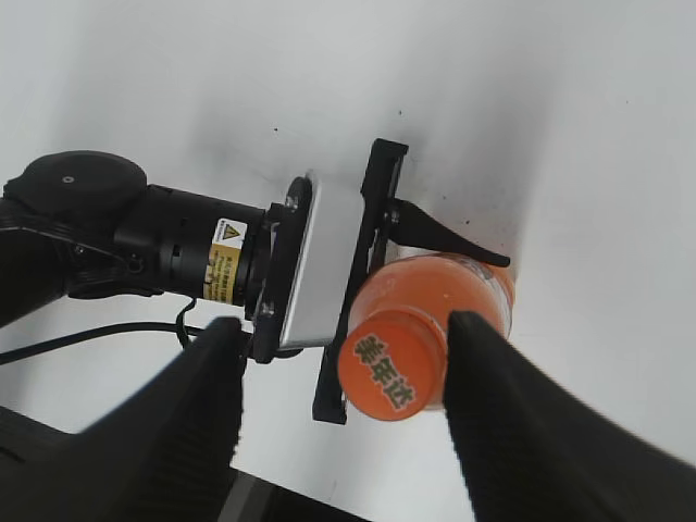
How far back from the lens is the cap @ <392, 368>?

Looks like 0.150 m.

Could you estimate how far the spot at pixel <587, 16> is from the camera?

Somewhere near 0.364 m.

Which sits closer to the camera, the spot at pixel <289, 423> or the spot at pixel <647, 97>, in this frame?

The spot at pixel <647, 97> is closer.

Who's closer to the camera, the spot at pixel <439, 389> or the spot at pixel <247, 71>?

Going with the spot at pixel <439, 389>.

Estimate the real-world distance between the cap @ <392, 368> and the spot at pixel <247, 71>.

That's roughly 0.341 m.

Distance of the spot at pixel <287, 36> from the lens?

0.420 m from the camera.

